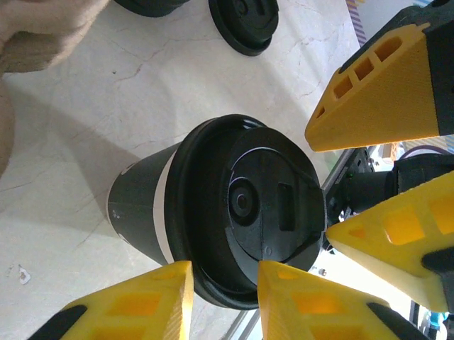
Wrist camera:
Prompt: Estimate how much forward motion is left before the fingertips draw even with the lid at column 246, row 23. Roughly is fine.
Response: Roughly 246 mm

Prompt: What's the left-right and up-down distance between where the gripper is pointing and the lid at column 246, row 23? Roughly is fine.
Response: 23 mm right and 84 mm up

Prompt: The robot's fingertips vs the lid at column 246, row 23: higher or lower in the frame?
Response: Lower

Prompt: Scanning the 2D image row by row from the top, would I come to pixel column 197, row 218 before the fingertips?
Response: Yes

